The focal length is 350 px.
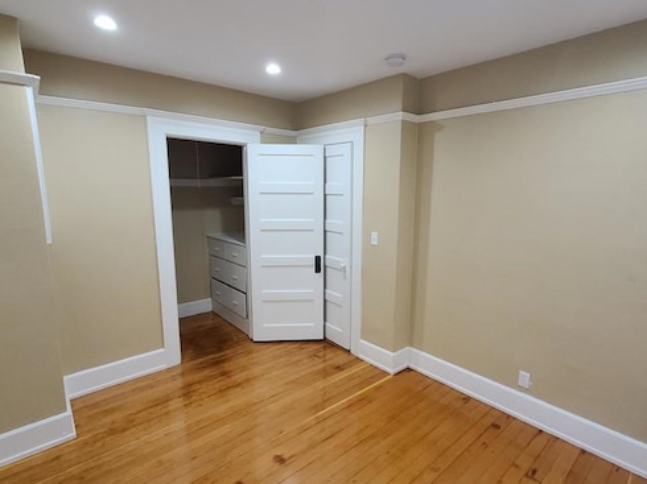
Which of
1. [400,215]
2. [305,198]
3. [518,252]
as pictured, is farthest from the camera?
[305,198]

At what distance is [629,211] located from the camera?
6.40ft

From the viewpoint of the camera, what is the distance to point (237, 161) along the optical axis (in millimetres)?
5109

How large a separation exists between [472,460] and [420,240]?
5.52 ft

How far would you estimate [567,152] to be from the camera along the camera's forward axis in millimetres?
2175

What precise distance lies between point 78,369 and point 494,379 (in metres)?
3.26

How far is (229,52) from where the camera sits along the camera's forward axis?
2.51m

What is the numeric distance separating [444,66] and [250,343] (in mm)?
3212

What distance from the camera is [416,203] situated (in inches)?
121

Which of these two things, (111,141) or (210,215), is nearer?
(111,141)

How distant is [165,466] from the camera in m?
2.12

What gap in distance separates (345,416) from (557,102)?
2.59 m

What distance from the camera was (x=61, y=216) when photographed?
8.80ft

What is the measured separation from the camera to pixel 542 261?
2.33 m

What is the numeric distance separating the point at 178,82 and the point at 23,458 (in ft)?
9.54

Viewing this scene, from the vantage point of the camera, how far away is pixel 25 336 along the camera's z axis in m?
2.17

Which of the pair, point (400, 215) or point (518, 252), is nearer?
point (518, 252)

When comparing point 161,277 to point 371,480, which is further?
point 161,277

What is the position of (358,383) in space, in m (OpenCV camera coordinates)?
(0.31, 1.21, 2.97)

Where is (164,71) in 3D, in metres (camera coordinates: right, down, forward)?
(-1.30, -1.40, 2.96)

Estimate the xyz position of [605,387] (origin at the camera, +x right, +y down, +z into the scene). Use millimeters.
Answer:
(1766, 908, 2090)

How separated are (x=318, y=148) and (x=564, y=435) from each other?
308 cm

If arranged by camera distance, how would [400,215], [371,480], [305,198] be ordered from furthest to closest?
[305,198] > [400,215] > [371,480]
